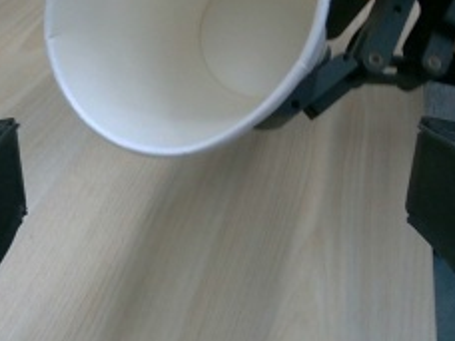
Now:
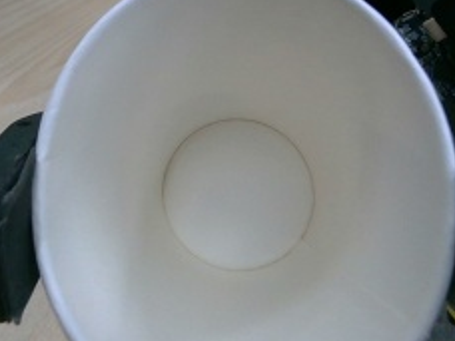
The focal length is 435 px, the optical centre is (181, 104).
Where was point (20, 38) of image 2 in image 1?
out of view
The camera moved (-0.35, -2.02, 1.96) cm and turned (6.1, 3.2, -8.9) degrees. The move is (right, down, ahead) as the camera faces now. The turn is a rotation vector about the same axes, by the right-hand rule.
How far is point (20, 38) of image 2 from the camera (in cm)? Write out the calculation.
In image 1: out of view, so can't triangulate
Depth: about 28.0 cm
